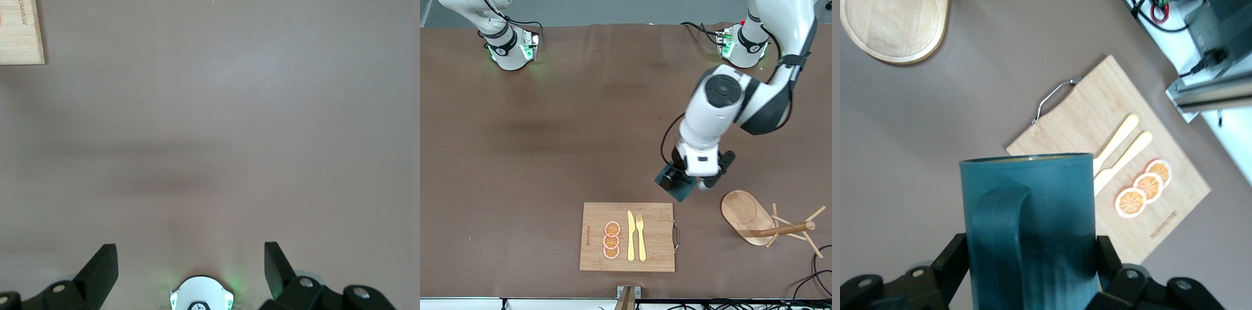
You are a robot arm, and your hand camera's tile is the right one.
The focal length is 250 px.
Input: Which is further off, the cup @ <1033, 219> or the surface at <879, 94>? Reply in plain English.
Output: Of the two, the cup @ <1033, 219> and the surface at <879, 94>, the farther is the surface at <879, 94>.
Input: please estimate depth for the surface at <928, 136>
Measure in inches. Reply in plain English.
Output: In this image, the depth of the surface at <928, 136> is roughly 15.2in.
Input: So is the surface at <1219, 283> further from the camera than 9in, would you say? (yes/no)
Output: yes
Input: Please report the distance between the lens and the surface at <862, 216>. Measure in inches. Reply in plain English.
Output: The picture puts the surface at <862, 216> at a depth of 14.8in.
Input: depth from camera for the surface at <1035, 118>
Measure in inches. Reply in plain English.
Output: From where the picture was taken, the surface at <1035, 118> is about 16.4in away.
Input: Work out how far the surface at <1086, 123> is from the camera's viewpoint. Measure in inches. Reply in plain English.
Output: The camera is separated from the surface at <1086, 123> by 16.6in.
